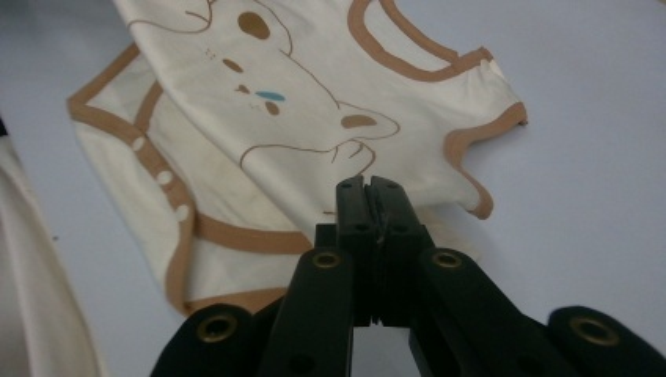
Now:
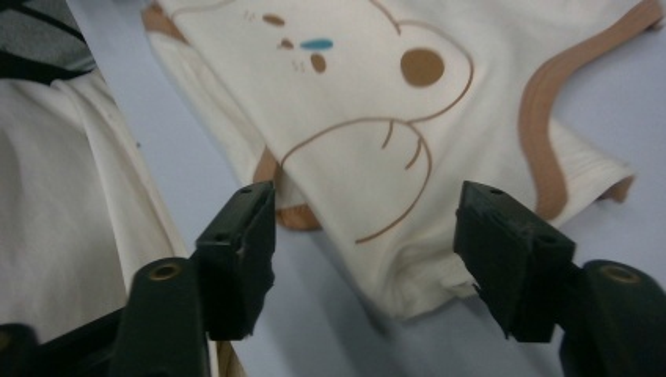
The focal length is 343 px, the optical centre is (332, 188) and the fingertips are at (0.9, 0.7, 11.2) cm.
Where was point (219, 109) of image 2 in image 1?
[139, 203]
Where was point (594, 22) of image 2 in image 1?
[484, 114]
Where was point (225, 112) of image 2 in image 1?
[145, 206]
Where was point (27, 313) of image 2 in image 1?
out of view
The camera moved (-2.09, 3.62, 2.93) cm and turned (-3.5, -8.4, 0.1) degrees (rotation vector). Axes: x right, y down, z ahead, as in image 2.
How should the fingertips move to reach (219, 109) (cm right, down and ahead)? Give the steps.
Same point in image 1: (139, 203)
Lens distortion: small
Corrected for the turn = (139, 203) rotated by (3.5, 8.4, -0.1) degrees = (201, 182)
Parallax in y = 182 - 109 = 73 px
Pixels from centre = 182 - 188 = -6 px
Depth = (focal length * move down - pixels from centre * move ahead) / parallax = (343 * 3.62 - (-6) * 2.93) / 73 = (1241.66 - (-17.58)) / 73 = 1259.24 / 73 = 17.2 cm
Right of the camera = (x - centre x) * depth / focal length = (219 - 332) * 17.2 / 343 = -5.7 cm
Down from the camera = (y - centre y) * depth / focal length = (109 - 188) * 17.2 / 343 = -4.0 cm
From the fingertips = (right, down, depth) - fingertips = (-5.7, -4.0, 17.2) - (0.9, 0.7, 11.2) = (-6.6, -4.7, 6.0) cm
If I closed now, would that point be between the fingertips? no
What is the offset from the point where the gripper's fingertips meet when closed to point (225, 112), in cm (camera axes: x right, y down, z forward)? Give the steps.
Same point in image 1: (145, 206)
Lens distortion: small
Corrected for the turn = (145, 206) rotated by (3.5, 8.4, -0.1) degrees = (206, 185)
Parallax in y = 185 - 112 = 73 px
Pixels from centre = 185 - 188 = -3 px
Depth = (focal length * move down - pixels from centre * move ahead) / parallax = (343 * 3.62 - (-3) * 2.93) / 73 = (1241.66 - (-8.79)) / 73 = 1250.45 / 73 = 17.1 cm
Right of the camera = (x - centre x) * depth / focal length = (225 - 332) * 17.1 / 343 = -5.3 cm
Down from the camera = (y - centre y) * depth / focal length = (112 - 188) * 17.1 / 343 = -3.8 cm
From the fingertips = (right, down, depth) - fingertips = (-5.3, -3.8, 17.1) - (0.9, 0.7, 11.2) = (-6.2, -4.5, 5.9) cm
If I closed now, would that point be between the fingertips? no
